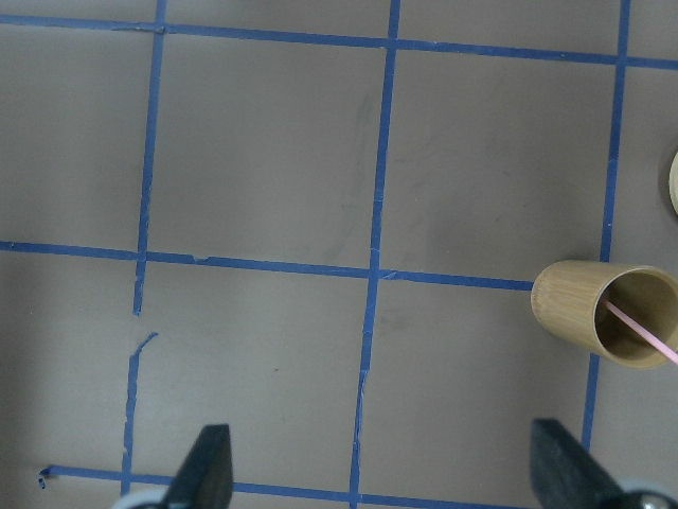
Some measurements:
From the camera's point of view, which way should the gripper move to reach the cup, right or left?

right

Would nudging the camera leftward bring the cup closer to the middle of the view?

no

